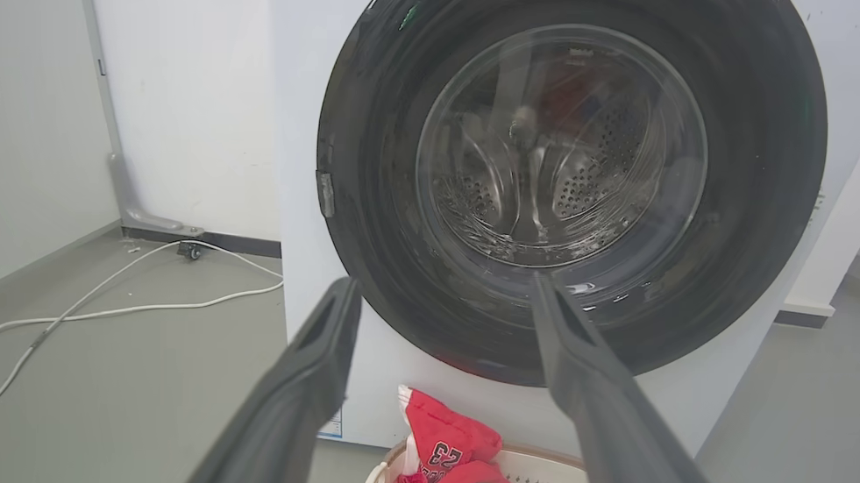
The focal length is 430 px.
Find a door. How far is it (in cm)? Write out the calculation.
Pixel: (381, 131)
Endpoints: (316, 170), (822, 170)
Size in pixels = 822 − 316 = 506 px
Actual size ≈ 48.6 cm
Depth = focal length × actual size / size in pixels = 430 × 48.6 / 506 = 41.3 cm
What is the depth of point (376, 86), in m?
0.40
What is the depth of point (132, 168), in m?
1.11
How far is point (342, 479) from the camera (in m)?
0.64
